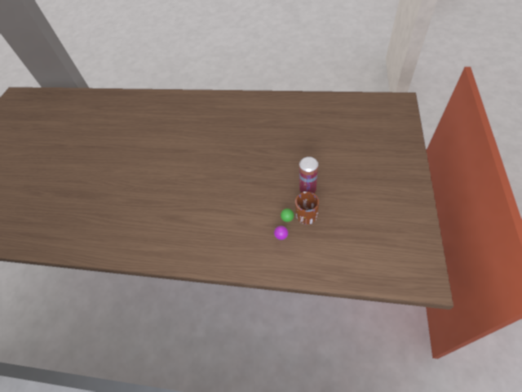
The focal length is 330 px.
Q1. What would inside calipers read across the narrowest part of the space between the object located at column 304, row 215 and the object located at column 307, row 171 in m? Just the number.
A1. 0.032

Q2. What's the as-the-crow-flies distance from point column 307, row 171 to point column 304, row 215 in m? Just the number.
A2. 0.125

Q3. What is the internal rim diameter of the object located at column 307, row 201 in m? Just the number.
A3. 0.060

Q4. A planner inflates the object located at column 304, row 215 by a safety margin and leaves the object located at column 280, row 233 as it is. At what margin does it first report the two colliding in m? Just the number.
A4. 0.051

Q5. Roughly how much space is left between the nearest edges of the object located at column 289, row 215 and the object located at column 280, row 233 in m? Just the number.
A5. 0.022

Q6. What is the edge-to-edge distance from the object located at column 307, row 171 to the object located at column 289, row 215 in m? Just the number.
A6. 0.076

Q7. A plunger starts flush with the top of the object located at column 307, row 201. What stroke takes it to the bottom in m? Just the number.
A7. 0.072

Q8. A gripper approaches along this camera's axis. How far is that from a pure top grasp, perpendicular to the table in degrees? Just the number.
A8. 35

